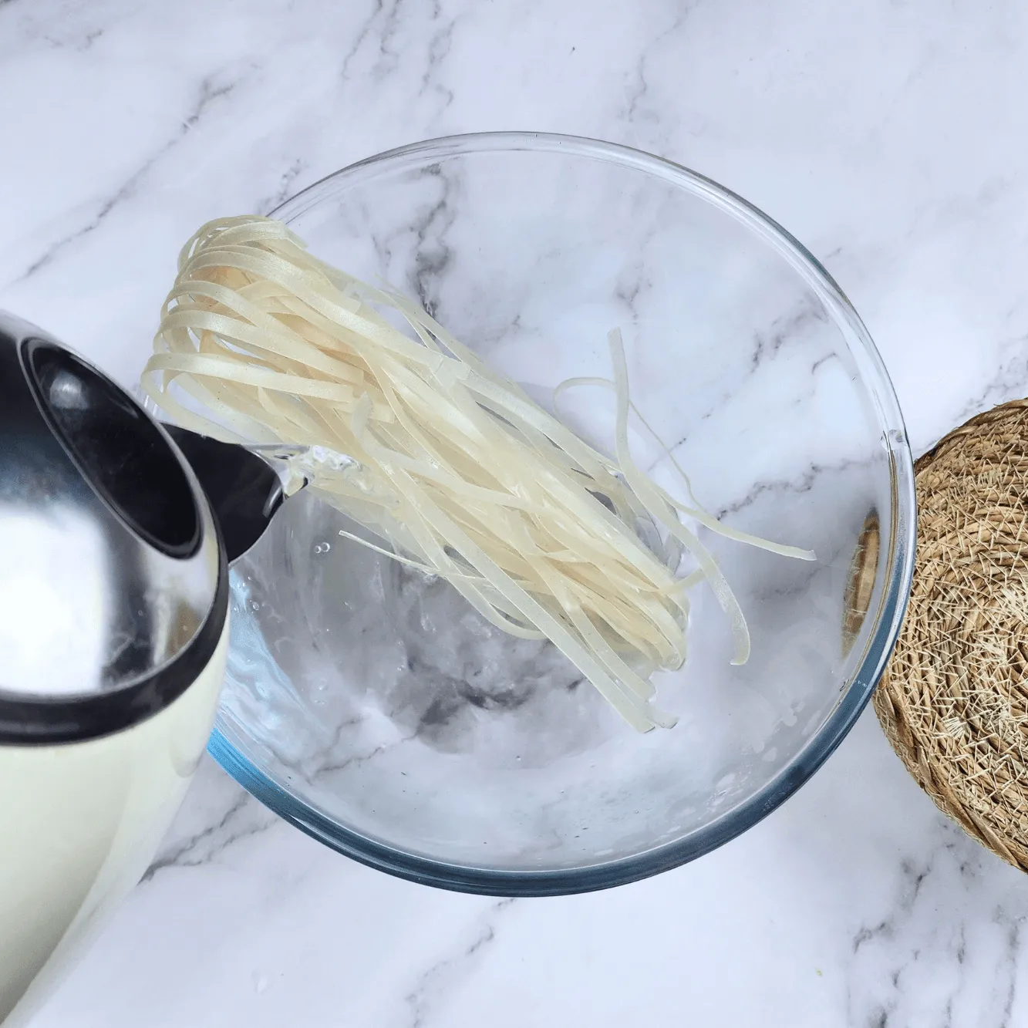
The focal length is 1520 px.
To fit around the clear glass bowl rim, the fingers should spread 22 centimetres.
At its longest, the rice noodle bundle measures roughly 20 centimetres.
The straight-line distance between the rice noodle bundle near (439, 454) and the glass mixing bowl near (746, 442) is 11 centimetres.
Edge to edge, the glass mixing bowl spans 24 centimetres.
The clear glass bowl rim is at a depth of 45 centimetres.
